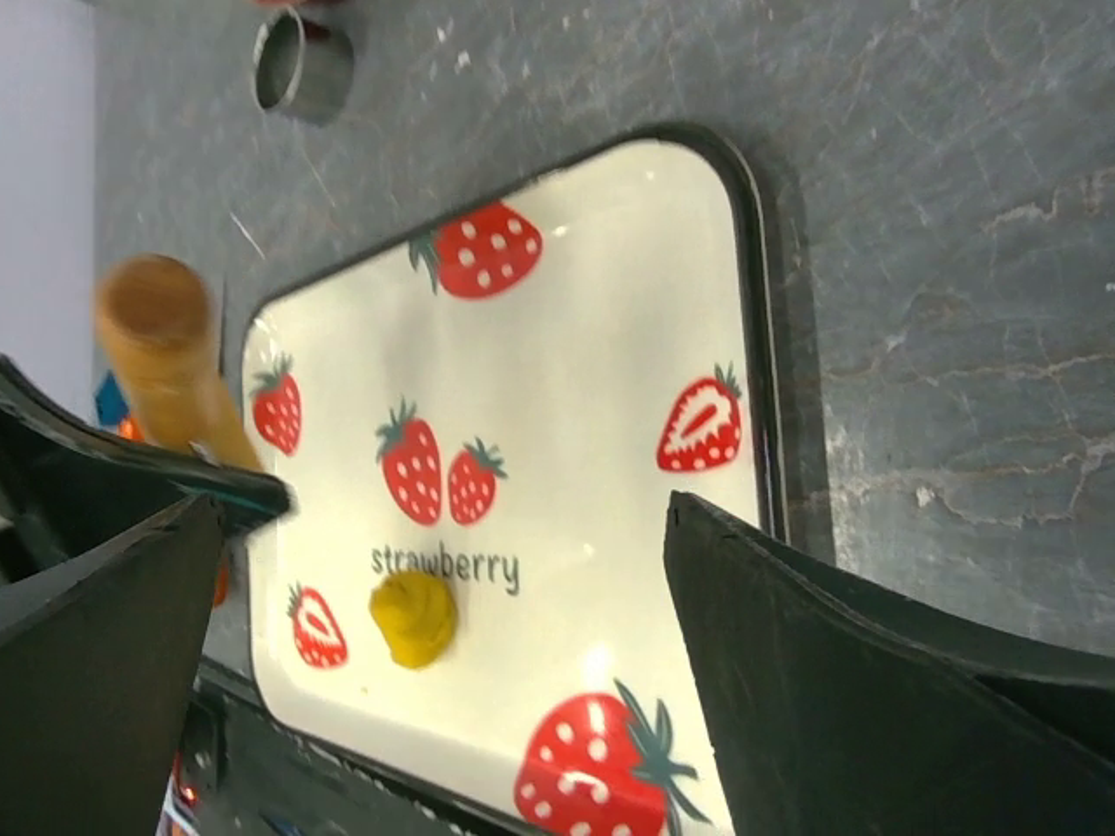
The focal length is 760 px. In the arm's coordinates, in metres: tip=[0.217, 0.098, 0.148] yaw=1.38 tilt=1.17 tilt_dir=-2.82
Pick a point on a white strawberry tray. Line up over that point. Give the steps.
White strawberry tray: at (520, 382)
Going straight down, the gripper lands at: (756, 488)
Offset right in the picture ≈ -0.112 m
Offset up in the picture ≈ 0.043 m
Picture right, in the arm's axes = (cos(yaw), sin(yaw)) = (cos(1.38), sin(1.38)) = (0.190, 0.982)
Picture up, in the arm's axes = (-sin(yaw), cos(yaw)) = (-0.982, 0.190)
Move = offset right × picture right + offset up × picture up = -0.112 × (0.190, 0.982) + 0.043 × (-0.982, 0.190) = (-0.064, -0.102) m
New position = tip + move = (0.217, 0.098) + (-0.064, -0.102) = (0.153, -0.004) m
Length of the move = √((-0.064)² + (-0.102)²) = 0.120 m
Already lined up (within 0.02 m)? 0.120 ≥ 0.02, so no
